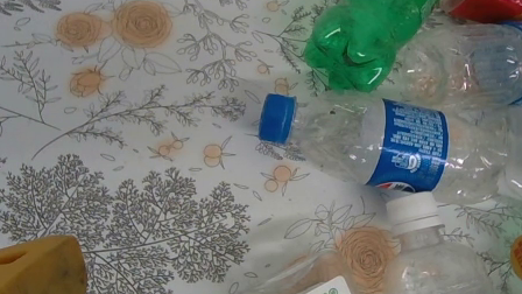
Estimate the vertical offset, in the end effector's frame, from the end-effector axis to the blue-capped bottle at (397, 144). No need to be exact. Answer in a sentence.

The up/down move of the end effector in its own frame that lines it up with the blue-capped bottle at (397, 144) is 78 mm down.

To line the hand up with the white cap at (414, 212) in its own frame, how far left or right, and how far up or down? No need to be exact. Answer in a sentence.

The alignment correction needed for the white cap at (414, 212) in the gripper frame is 64 mm to the right and 114 mm down.

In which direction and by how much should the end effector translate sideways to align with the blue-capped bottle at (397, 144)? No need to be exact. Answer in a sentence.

Relative to the jaws, the side-to-side position of the blue-capped bottle at (397, 144) is 55 mm to the right.

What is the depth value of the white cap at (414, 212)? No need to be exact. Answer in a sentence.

From where the picture was taken, the white cap at (414, 212) is about 272 mm away.

